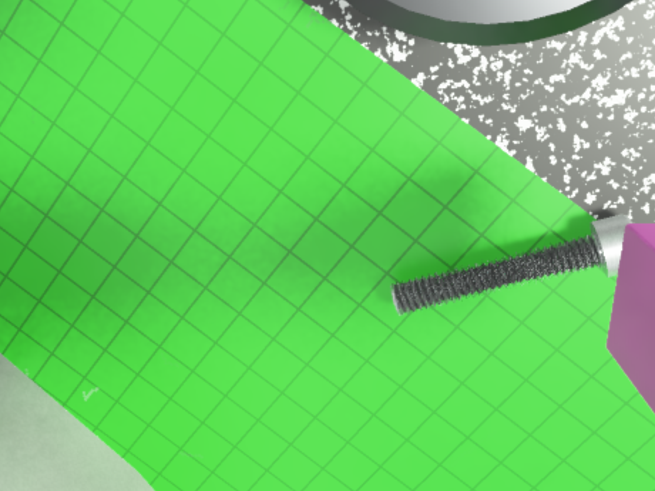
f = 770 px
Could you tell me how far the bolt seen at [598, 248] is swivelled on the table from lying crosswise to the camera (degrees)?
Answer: 18
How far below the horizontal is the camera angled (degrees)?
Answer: 70
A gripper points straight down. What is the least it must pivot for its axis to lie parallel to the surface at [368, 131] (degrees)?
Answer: 90
